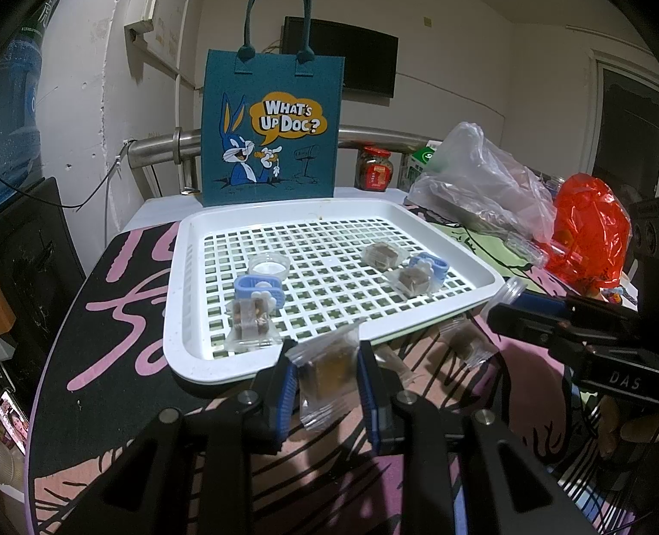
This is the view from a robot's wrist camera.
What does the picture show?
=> A gripper holds a small clear packet over a table with a colourful cloth, a white tray of small items, a teal cartoon bag and some plastic bags.
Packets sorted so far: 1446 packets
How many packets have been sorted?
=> 1446 packets
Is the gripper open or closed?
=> Partly open, around a small packet
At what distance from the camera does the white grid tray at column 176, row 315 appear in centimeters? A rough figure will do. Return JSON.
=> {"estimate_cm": 16}
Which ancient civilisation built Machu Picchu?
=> The Inca civilisation built Machu Picchu.
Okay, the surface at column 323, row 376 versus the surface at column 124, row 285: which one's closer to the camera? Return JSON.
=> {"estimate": "surface at column 323, row 376"}
